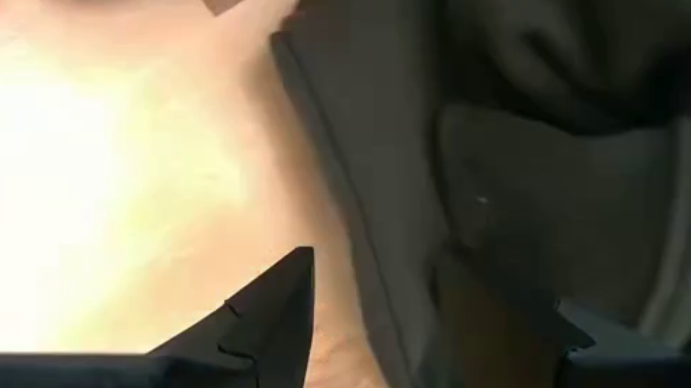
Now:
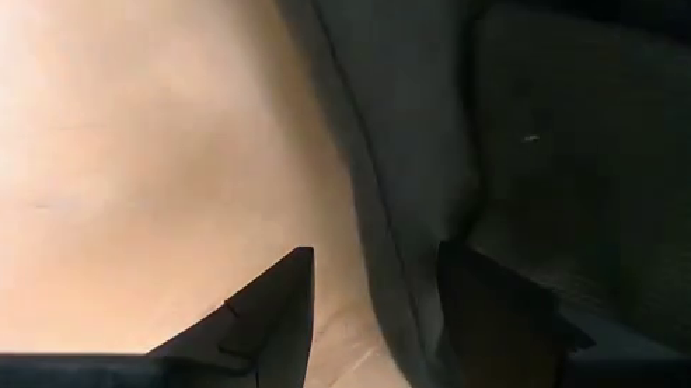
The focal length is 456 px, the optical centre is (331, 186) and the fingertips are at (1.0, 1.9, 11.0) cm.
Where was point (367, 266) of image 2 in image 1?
[362, 306]
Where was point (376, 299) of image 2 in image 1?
[370, 330]
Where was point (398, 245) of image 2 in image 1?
[387, 287]
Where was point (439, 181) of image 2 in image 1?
[419, 233]
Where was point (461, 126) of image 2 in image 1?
[436, 188]
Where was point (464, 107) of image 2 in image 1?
[437, 173]
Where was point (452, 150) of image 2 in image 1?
[428, 208]
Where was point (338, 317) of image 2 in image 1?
[339, 348]
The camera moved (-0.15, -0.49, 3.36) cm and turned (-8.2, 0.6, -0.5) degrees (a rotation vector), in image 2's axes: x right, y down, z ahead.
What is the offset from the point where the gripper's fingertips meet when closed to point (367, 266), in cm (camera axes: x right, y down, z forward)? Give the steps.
In image 1: (362, 306)
Lens distortion: small
Without the rotation = (362, 306) rotated by (8.2, -0.6, 0.5) degrees = (356, 238)
Disparity in y = 238 - 266 = -28 px
Pixels from centre = 238 - 186 = 52 px
Depth = (focal length · move down - pixels from centre · move ahead) / disparity = (456 · (-0.49) - 52 · 3.36) / (-28) = (-223.44 - 174.72) / (-28) = -398.16 / (-28) = 14.2 cm
Right of the camera = (x - centre x) · depth / focal length = (367 - 331) · 14.2 / 456 = 1.1 cm
Down from the camera = (y - centre y) · depth / focal length = (266 - 186) · 14.2 / 456 = 2.5 cm
Offset = (right, down, depth) - fingertips = (1.1, 2.5, 14.2) - (1.0, 1.9, 11.0) = (0.1, 0.6, 3.2) cm
Between the fingers? no
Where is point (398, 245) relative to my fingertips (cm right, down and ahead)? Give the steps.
In image 1: (387, 287)
Lens distortion: small
Without the rotation = (387, 287) rotated by (8.2, -0.6, 0.5) degrees = (380, 221)
Disparity in y = 221 - 245 = -24 px
Pixels from centre = 221 - 186 = 35 px
Depth = (focal length · move down - pixels from centre · move ahead) / disparity = (456 · (-0.49) - 35 · 3.36) / (-24) = (-223.44 - 117.6) / (-24) = -341.04 / (-24) = 14.2 cm
Right of the camera = (x - centre x) · depth / focal length = (398 - 331) · 14.2 / 456 = 2.1 cm
Down from the camera = (y - centre y) · depth / focal length = (245 - 186) · 14.2 / 456 = 1.8 cm
Offset = (right, down, depth) - fingertips = (2.1, 1.8, 14.2) - (1.0, 1.9, 11.0) = (1.1, -0.1, 3.2) cm
Between the fingers? no
